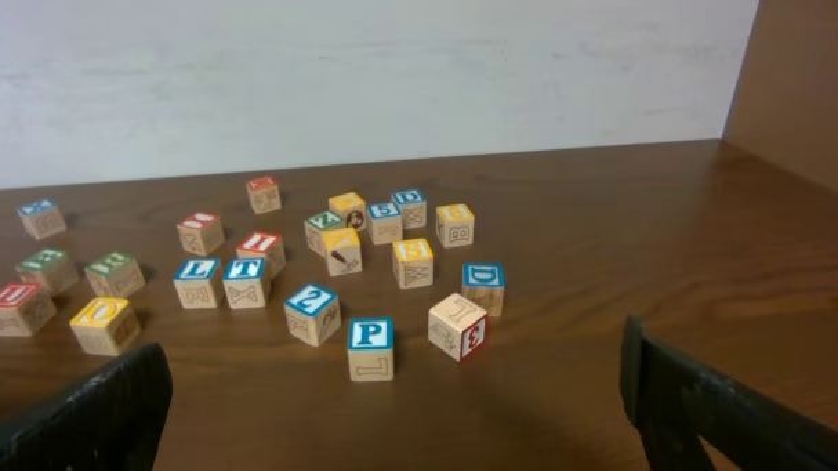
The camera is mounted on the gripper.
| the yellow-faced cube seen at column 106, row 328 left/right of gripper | left |
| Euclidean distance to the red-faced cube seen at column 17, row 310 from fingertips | 38 cm |
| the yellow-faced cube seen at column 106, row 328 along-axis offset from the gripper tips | 18 cm |
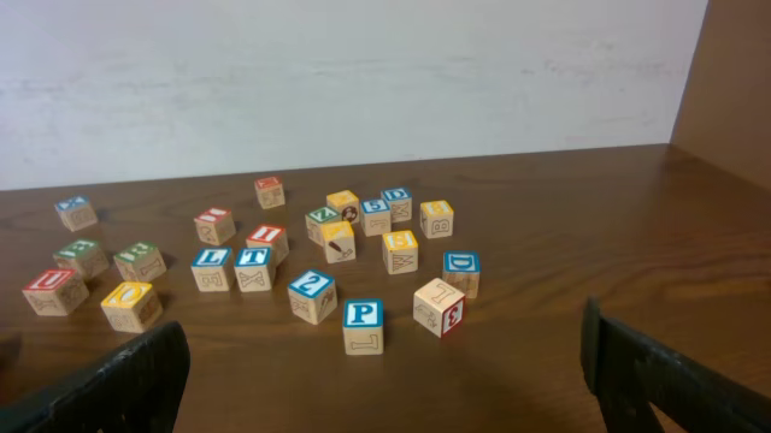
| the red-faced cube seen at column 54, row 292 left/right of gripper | left |
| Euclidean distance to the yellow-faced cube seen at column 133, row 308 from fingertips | 30 cm |
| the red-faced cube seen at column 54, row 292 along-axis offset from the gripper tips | 20 cm |
